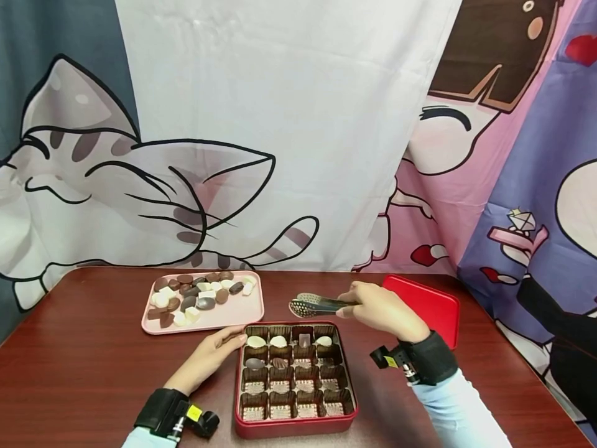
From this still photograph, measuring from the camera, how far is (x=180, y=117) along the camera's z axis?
1.684 ft

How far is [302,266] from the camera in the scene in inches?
30.82

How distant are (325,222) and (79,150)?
0.490m

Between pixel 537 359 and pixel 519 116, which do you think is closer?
pixel 519 116

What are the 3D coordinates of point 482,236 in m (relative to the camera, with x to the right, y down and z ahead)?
(0.413, 0.032, 0.660)

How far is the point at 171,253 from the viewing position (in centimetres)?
71.4

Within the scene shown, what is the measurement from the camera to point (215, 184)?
0.599 metres

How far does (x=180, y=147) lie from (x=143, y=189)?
0.444 feet

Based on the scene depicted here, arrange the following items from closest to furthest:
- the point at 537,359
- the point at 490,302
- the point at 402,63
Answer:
the point at 402,63 < the point at 537,359 < the point at 490,302

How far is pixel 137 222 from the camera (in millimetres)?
662

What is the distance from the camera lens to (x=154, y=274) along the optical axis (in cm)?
71.8

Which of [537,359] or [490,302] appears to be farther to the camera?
[490,302]

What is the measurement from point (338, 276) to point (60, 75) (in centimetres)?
71.4

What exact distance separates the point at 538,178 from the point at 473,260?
0.235 m

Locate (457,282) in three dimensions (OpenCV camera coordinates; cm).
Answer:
(43.9, 17.9, 81.0)

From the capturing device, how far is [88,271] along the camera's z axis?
2.347 ft

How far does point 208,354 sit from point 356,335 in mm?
296

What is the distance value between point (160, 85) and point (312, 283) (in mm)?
590

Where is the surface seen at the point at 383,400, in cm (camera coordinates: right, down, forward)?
(14.8, 34.1, 51.4)

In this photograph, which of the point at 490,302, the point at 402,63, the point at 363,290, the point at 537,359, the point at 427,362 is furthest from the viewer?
the point at 490,302

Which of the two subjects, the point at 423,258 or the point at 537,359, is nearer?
the point at 537,359

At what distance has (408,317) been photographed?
0.384 meters

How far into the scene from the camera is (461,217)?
2.088 feet
